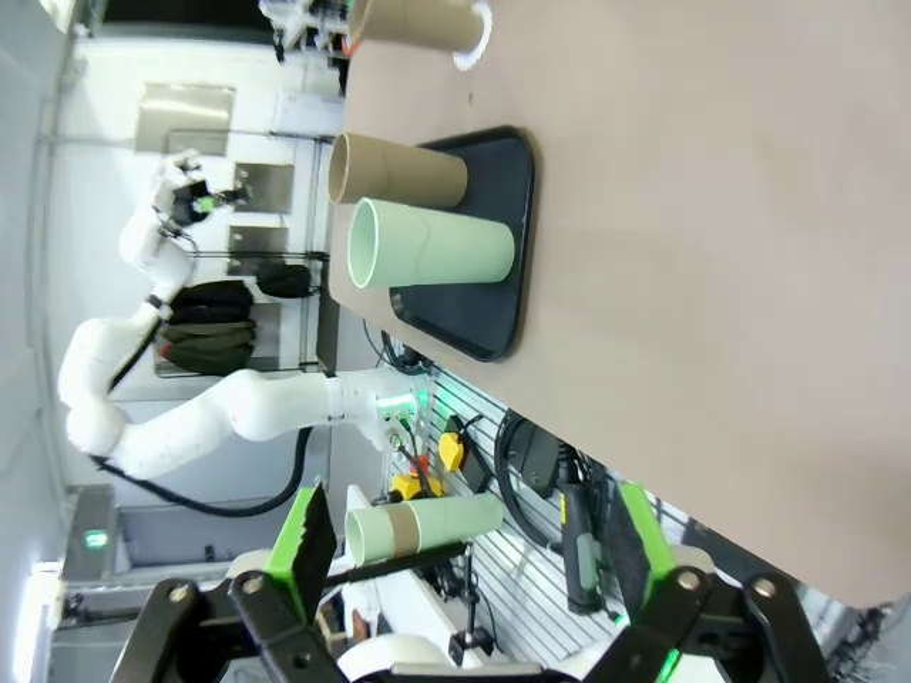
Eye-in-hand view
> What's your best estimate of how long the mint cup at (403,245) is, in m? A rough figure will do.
about 0.17 meters
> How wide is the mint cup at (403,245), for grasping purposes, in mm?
about 73 millimeters
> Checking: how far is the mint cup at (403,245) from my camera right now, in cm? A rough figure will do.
about 46 centimeters
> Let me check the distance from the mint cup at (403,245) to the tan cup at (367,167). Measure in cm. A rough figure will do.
about 14 centimeters
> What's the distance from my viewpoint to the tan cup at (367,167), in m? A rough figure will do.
about 0.54 meters
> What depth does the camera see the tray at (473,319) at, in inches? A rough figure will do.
about 24 inches
